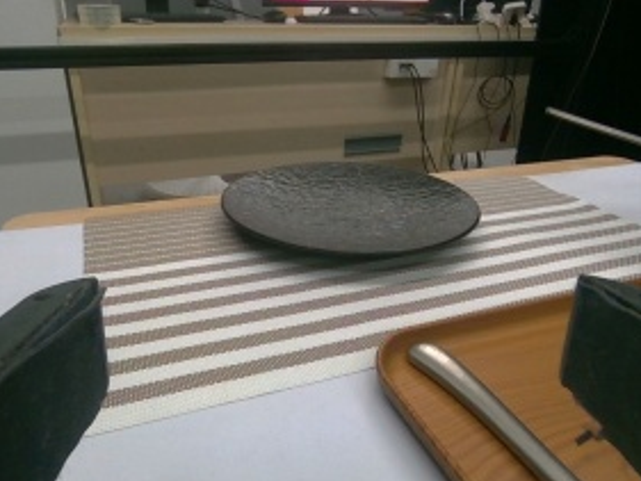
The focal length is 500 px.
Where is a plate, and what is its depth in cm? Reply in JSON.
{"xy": [343, 208], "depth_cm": 43.0}
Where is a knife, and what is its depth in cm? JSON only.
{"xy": [434, 363], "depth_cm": 24.0}
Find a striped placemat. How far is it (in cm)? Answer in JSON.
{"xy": [242, 318], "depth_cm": 28.9}
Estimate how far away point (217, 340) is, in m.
0.268
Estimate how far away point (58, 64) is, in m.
0.971
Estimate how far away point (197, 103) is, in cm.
139.8
